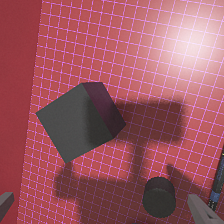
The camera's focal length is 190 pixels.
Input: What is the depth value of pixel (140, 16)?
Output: 6.8 inches
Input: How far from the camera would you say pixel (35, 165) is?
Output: 9.1 inches
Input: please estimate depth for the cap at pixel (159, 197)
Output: 6.7 inches
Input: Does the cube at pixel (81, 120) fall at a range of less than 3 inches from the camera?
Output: no
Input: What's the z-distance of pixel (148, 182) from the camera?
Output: 7.4 inches
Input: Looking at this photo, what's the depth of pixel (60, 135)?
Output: 6.2 inches
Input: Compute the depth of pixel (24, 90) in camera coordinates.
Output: 8.6 inches
